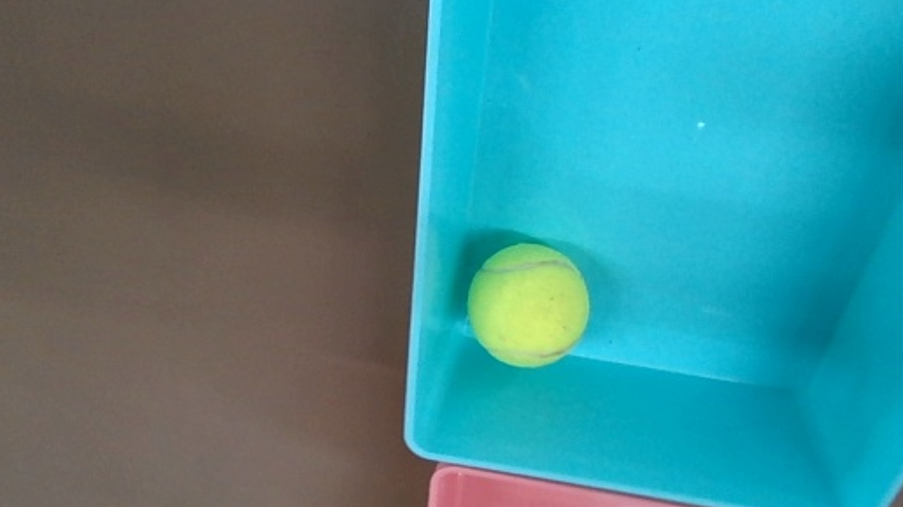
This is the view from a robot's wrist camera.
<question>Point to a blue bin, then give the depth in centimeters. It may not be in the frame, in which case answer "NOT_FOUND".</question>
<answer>(425, 221), 28 centimeters</answer>
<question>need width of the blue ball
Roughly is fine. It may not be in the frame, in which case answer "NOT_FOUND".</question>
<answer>NOT_FOUND</answer>
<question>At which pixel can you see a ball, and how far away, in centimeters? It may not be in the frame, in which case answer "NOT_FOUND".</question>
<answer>(528, 304), 34 centimeters</answer>
